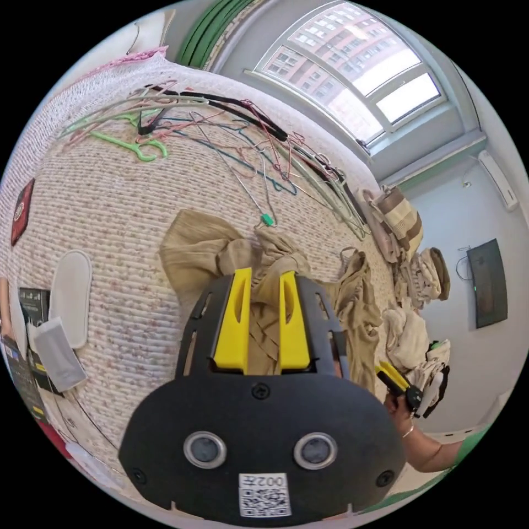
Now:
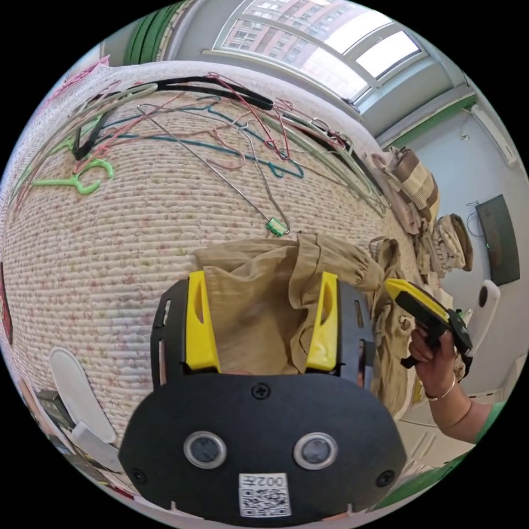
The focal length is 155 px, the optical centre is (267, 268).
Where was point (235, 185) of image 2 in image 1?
[246, 188]
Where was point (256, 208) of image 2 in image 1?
[257, 205]
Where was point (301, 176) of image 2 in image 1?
[294, 194]
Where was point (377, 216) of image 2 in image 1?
[355, 238]
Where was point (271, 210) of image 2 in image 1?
[267, 210]
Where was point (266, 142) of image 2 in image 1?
[274, 165]
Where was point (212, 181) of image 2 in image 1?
[232, 181]
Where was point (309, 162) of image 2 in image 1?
[304, 186]
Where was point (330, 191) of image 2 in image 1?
[316, 209]
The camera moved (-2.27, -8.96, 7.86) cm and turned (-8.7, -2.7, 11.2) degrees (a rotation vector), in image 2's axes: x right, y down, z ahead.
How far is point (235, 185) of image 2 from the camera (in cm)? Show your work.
Match in image 1: (246, 188)
Lens distortion: too large to triangulate
Depth ~ 20.8 cm
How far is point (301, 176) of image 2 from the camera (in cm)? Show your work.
Match in image 1: (294, 194)
Lens distortion: too large to triangulate
Depth ~ 27.7 cm
